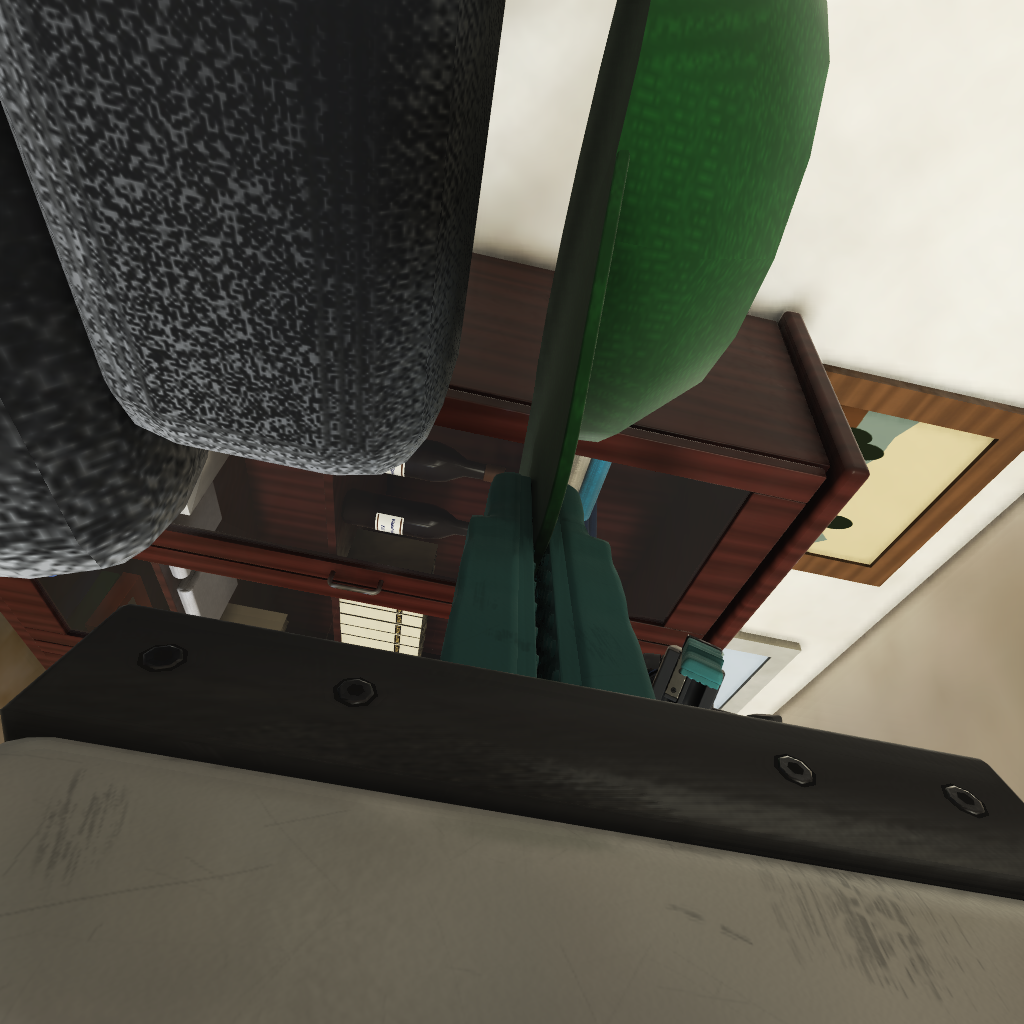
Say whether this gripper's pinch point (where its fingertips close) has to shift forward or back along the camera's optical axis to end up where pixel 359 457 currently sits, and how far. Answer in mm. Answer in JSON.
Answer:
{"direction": "forward", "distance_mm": 55}

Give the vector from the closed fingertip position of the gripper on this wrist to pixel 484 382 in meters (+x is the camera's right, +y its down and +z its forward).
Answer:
(-0.047, -0.199, 0.751)

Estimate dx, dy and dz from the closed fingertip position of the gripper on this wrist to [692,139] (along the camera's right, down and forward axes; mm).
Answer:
(33, -79, -57)

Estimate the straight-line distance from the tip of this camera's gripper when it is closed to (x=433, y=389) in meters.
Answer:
0.082

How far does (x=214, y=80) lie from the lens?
5.82 inches

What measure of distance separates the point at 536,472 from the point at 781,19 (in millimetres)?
114

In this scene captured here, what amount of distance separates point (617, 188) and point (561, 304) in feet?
0.244

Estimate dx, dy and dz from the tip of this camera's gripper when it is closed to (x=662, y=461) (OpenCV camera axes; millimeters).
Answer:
(228, -79, 764)

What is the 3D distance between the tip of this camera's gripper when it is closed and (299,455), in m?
0.106

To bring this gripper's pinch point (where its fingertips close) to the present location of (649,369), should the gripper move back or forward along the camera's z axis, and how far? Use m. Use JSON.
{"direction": "back", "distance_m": 0.025}

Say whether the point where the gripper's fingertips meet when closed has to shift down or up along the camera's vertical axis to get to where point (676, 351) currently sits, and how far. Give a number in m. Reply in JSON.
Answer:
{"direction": "up", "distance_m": 0.043}

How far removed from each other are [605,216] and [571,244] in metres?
0.089

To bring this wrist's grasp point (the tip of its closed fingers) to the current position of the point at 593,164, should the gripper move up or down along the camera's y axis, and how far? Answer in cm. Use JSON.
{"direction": "up", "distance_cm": 10.5}

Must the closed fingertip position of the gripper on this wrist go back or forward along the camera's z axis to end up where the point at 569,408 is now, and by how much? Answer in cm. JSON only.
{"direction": "back", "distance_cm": 6.2}

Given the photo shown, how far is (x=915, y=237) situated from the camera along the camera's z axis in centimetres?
112.3

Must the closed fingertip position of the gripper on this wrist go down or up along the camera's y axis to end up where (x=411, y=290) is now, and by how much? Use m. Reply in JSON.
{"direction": "up", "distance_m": 0.072}

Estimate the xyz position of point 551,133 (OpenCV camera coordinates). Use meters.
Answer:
(0.069, -0.659, 1.066)

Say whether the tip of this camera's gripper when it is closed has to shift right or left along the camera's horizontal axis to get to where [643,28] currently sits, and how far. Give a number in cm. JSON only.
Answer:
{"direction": "right", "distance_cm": 2.2}

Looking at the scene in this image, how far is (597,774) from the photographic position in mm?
63

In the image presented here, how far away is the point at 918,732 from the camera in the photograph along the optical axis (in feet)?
5.554
